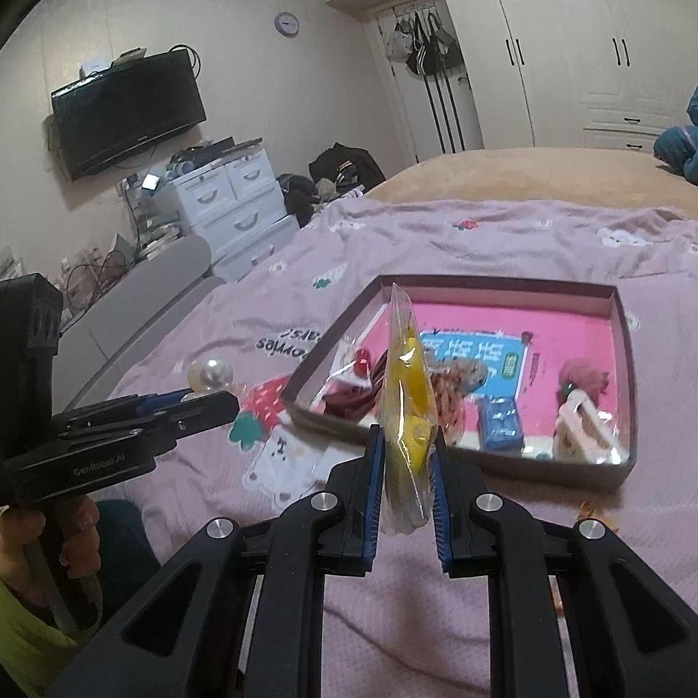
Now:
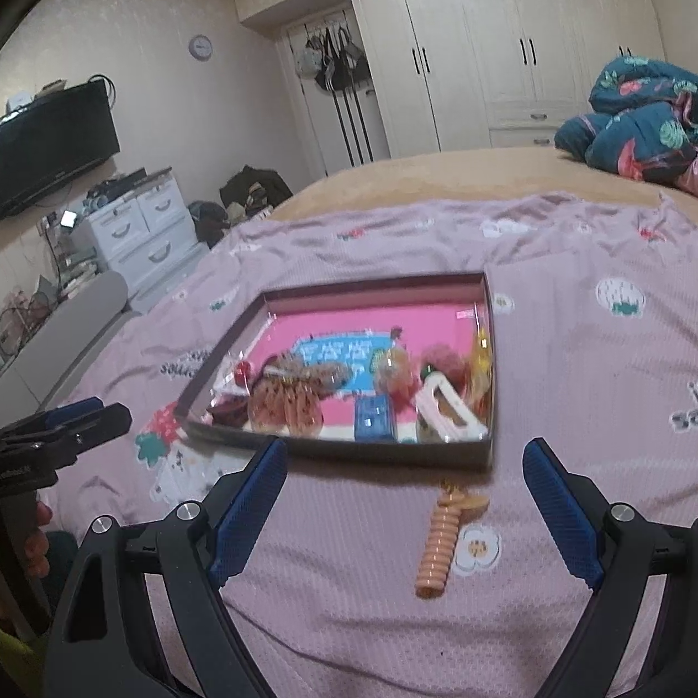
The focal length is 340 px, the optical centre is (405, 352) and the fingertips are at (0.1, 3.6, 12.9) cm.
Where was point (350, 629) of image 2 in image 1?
[472, 646]
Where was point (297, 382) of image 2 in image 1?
[438, 378]
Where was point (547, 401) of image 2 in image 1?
[673, 430]
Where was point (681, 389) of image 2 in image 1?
out of view
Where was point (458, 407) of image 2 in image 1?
[601, 428]
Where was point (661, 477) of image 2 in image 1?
out of view
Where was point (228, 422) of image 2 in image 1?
[345, 415]
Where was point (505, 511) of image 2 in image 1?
[632, 537]
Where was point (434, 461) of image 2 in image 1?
[570, 480]
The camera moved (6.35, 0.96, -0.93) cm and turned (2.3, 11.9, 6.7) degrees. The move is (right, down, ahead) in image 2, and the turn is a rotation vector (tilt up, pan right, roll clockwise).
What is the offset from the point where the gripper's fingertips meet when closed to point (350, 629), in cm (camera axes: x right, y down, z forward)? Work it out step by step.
Match in image 1: (472, 646)
Lens distortion: too large to triangulate
Estimated depth ~ 15.1 cm
Right of the camera ~ -3.3 cm
Down from the camera ~ 16.5 cm
From the fingertips = (right, down, depth) - fingertips = (-3.3, 16.5, 15.1) - (0.1, 3.6, 12.9) = (-3.4, 12.9, 2.2) cm
Between the fingers? no
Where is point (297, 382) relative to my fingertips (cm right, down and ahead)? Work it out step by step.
Match in image 1: (438, 378)
Lens distortion: small
Corrected for the turn = (438, 378) rotated by (-2.3, -11.9, -6.7) degrees = (371, 392)
Disparity in x = 371 - 297 = 74 px
Pixels from centre = 371 - 405 = -34 px
Depth = (focal length * move right - pixels from centre * move ahead) / disparity = (340 * 6.35 - (-34) * (-0.93)) / 74 = (2159 - 31.62) / 74 = 2127.38 / 74 = 28.7 cm
Right of the camera ~ -9.4 cm
Down from the camera ~ 2.6 cm
From the fingertips = (right, down, depth) - fingertips = (-9.4, 2.6, 28.7) - (0.1, 3.6, 12.9) = (-9.5, -1.0, 15.8) cm
Between the fingers? no
